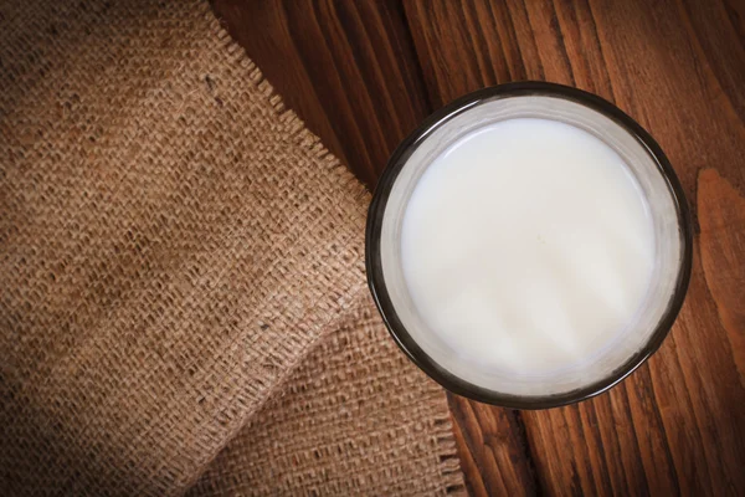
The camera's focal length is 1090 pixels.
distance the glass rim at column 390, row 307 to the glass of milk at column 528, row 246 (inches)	1.5
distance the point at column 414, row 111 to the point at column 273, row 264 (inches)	2.3
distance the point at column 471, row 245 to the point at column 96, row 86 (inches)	4.3
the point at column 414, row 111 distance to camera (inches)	11.8
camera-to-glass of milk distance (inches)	10.5
